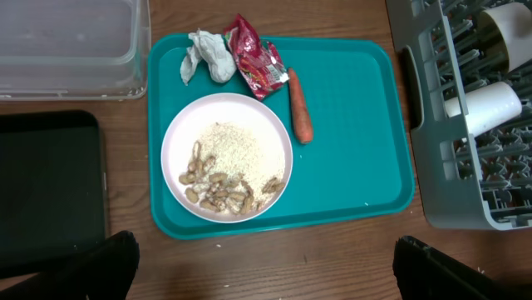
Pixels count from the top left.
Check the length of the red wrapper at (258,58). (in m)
0.120 m, roughly.

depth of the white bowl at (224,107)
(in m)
Roughly 0.405 m.

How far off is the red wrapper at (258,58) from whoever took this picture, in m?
The red wrapper at (258,58) sits about 0.426 m away.

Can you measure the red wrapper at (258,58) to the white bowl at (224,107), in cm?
It comes to 9.7 cm.

